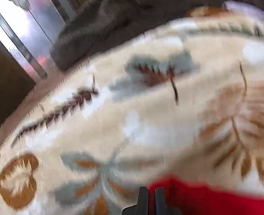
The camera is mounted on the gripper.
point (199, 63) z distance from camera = 261 mm
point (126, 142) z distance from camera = 225 mm
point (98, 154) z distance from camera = 229 mm
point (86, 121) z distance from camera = 281 mm
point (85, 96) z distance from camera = 337 mm
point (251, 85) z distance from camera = 210 mm
